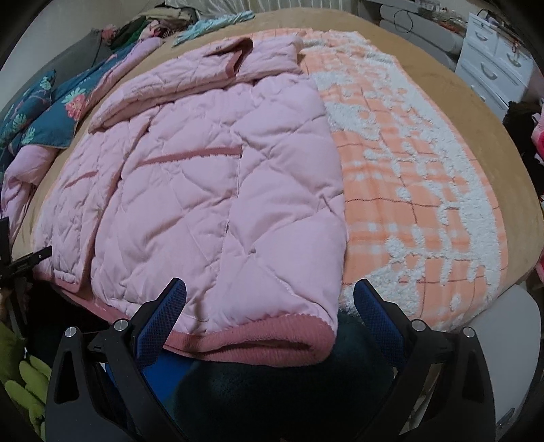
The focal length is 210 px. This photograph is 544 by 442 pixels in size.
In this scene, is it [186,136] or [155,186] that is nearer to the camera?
[155,186]

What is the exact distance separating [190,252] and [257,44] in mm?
431

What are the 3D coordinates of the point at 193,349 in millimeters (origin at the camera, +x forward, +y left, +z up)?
(105, 47, -77)

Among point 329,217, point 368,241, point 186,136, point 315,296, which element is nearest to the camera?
point 315,296

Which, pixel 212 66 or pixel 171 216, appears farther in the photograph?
pixel 212 66

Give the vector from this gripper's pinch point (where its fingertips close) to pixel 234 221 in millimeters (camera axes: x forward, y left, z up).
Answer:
(21, 27, 38)

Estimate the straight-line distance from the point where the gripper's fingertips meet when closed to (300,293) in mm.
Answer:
42

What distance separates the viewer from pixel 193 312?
12.6 cm

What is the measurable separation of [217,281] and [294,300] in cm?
6.3

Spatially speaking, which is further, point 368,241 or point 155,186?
point 155,186

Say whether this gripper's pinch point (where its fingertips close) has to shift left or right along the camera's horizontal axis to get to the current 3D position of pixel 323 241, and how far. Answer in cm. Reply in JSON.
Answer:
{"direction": "right", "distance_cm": 2.9}

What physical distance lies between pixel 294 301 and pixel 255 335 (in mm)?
24

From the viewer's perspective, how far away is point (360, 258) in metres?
0.152

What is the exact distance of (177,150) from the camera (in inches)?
8.40

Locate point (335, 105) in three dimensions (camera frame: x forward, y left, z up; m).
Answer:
(0.243, -0.088, 0.160)

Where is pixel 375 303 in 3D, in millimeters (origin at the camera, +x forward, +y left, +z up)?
(84, -49, -37)

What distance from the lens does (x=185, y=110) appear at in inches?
10.56

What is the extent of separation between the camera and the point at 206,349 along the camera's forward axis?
0.100 m

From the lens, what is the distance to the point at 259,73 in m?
0.270

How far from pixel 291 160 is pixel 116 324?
16.4 centimetres

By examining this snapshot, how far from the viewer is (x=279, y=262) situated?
0.108 metres

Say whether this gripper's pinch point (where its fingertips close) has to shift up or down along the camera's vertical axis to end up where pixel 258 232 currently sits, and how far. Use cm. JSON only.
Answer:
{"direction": "up", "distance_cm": 3.1}

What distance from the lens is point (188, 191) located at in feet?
0.578

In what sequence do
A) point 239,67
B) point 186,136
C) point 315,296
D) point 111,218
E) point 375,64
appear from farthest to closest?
point 375,64
point 239,67
point 186,136
point 111,218
point 315,296

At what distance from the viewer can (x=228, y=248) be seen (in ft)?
0.465

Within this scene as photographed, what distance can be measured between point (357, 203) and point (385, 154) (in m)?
0.082

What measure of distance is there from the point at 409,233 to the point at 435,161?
11.7 cm
